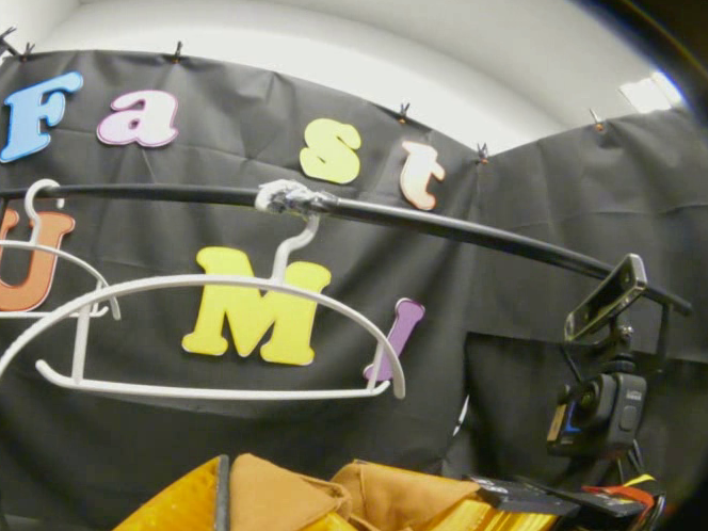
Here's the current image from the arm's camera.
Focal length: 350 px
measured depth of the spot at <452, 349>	0.952m
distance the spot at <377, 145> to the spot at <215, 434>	0.976m
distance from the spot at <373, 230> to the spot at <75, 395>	0.857m
